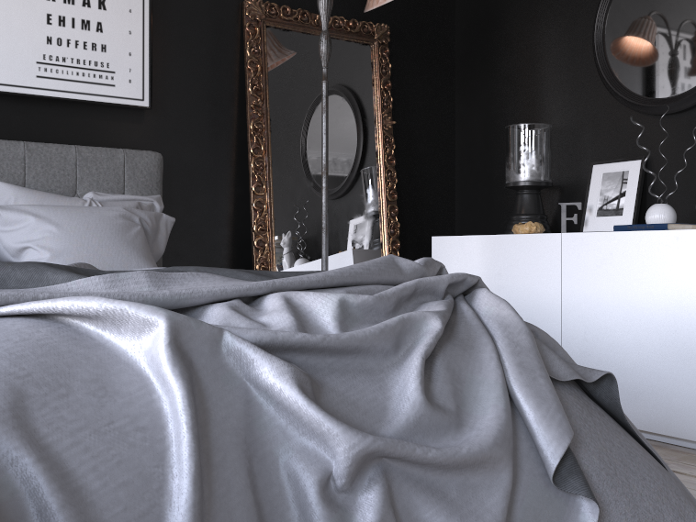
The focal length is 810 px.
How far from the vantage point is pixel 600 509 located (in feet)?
5.57

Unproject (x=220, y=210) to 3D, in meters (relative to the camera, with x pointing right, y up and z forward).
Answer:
(-0.69, 0.27, 4.40)

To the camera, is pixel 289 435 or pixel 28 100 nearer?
pixel 289 435

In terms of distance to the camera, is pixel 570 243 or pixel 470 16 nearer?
pixel 570 243

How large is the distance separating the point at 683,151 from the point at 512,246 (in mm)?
949

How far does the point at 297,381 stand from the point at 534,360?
0.60 metres

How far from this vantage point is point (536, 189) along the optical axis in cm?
453

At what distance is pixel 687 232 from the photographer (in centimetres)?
325

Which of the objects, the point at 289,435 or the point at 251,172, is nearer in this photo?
the point at 289,435

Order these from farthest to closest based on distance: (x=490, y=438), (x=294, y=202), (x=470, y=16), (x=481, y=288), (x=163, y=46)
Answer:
(x=470, y=16), (x=294, y=202), (x=163, y=46), (x=481, y=288), (x=490, y=438)

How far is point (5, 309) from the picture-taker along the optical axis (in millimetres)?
1482

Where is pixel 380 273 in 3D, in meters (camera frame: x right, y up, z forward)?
(0.08, -0.03, 2.08)

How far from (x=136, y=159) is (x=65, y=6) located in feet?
2.59

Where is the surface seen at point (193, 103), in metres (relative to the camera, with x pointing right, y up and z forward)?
(-0.82, 0.84, 4.30)

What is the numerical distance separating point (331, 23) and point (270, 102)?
66 cm

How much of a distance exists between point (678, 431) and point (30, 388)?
276 cm

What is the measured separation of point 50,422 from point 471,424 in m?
0.80

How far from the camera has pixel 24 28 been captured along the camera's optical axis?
377cm

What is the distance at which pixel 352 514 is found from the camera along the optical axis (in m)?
1.42

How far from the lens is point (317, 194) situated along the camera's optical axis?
15.1 feet

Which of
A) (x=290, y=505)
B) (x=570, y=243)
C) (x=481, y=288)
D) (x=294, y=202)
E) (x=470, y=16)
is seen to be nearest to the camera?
(x=290, y=505)

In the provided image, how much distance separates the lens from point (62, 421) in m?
1.26

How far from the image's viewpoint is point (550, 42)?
4.68m
